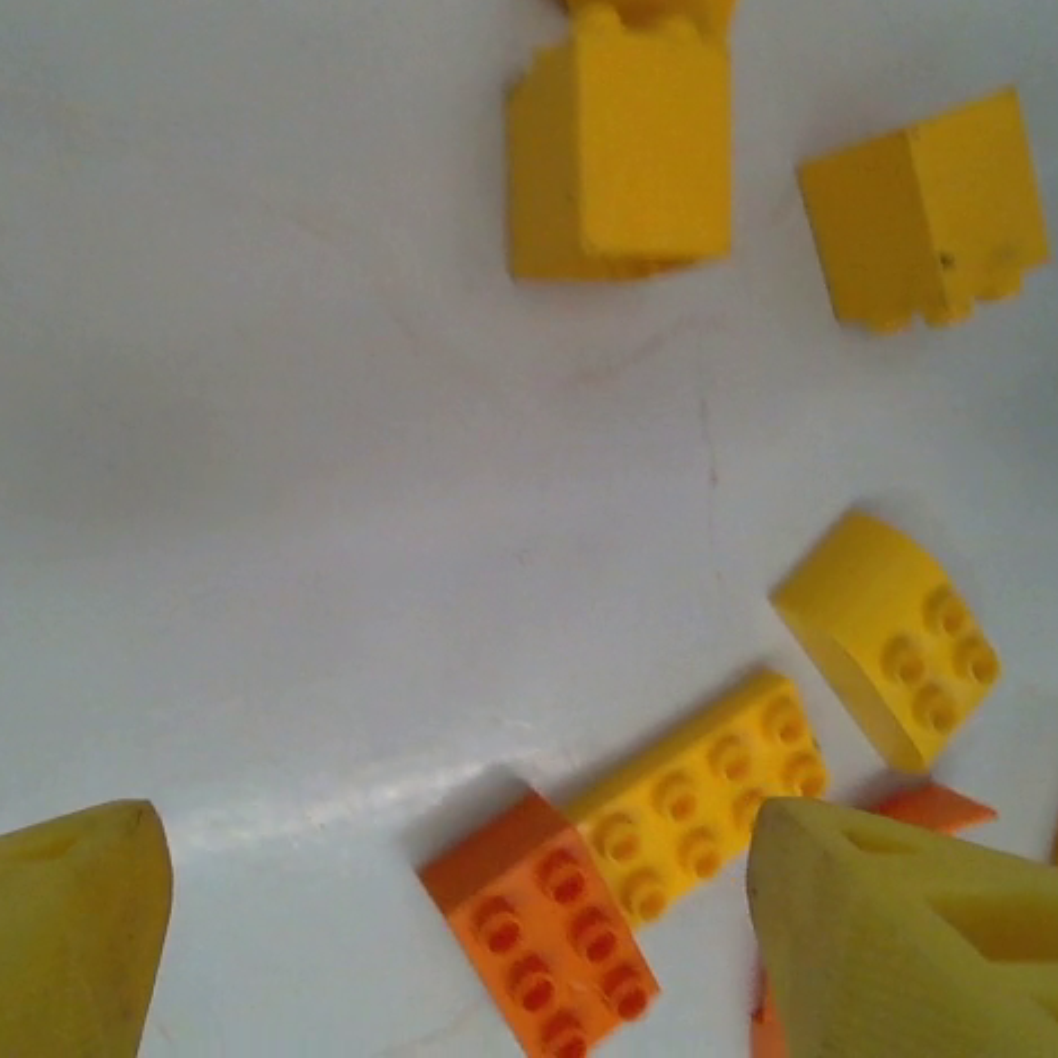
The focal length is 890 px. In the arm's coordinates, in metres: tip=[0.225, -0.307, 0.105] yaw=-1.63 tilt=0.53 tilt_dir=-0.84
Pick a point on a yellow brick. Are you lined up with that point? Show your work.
Yellow brick: at (695, 795)
Spot straight below the gripper: (288, 662)
Gap right in the picture ≈ 0.087 m
Gap up in the picture ≈ -0.037 m
Picture right, in the arm's axes = (cos(yaw), sin(yaw)) = (cos(-1.63), sin(-1.63)) = (-0.059, -0.998)
Picture up, in the arm's axes = (-sin(yaw), cos(yaw)) = (0.998, -0.059)
Move = gap right * picture right + gap up * picture up = 0.087 * (-0.059, -0.998) + (-0.037) * (0.998, -0.059) = (-0.042, -0.085) m
Goal = tip + move = (0.225, -0.307) + (-0.042, -0.085) = (0.183, -0.392) m
Length of the move = sqrt((-0.042)^2 + (-0.085)^2) = 0.095 m
Lined up (within 0.02 m)? 0.095 >= 0.02, so no
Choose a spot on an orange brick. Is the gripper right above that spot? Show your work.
Orange brick: at (544, 935)
Spot straight below the gripper: (288, 662)
Gap right in the picture ≈ 0.046 m
Gap up in the picture ≈ -0.057 m
Picture right, in the arm's axes = (cos(yaw), sin(yaw)) = (cos(-1.63), sin(-1.63)) = (-0.059, -0.998)
Picture up, in the arm's axes = (-sin(yaw), cos(yaw)) = (0.998, -0.059)
Move = gap right * picture right + gap up * picture up = 0.046 * (-0.059, -0.998) + (-0.057) * (0.998, -0.059) = (-0.060, -0.043) m
Goal = tip + move = (0.225, -0.307) + (-0.060, -0.043) = (0.165, -0.350) m
Length of the move = sqrt((-0.060)^2 + (-0.043)^2) = 0.074 m
Lined up (within 0.02 m)? 0.074 >= 0.02, so no
